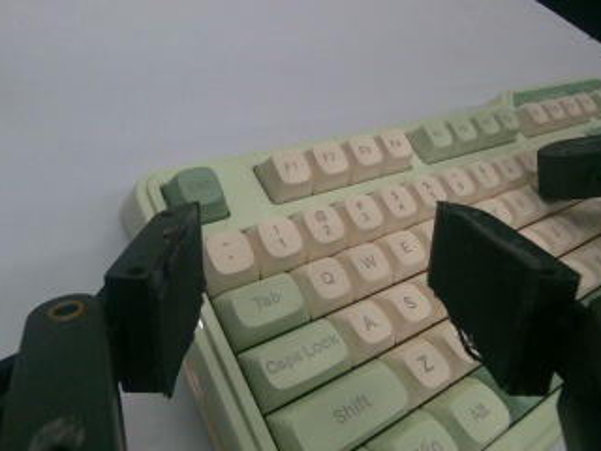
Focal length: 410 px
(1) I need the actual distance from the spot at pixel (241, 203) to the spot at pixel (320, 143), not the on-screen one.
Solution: 4.3 cm
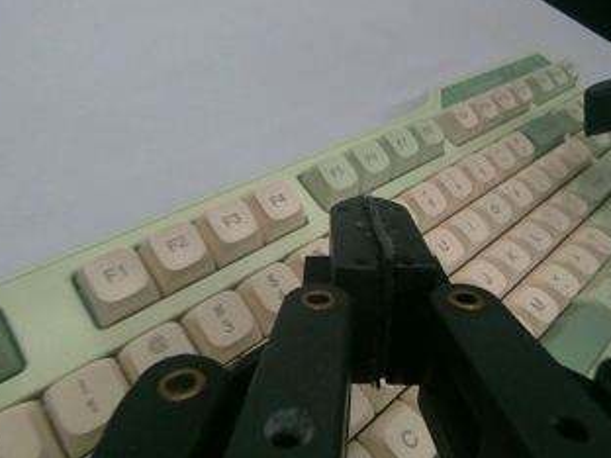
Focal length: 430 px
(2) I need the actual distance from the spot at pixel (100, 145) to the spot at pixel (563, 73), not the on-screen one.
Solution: 26.9 cm
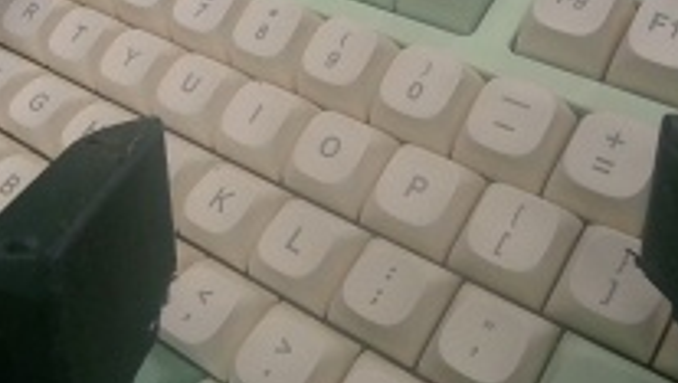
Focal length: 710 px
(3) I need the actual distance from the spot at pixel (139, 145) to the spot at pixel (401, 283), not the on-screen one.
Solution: 5.2 cm
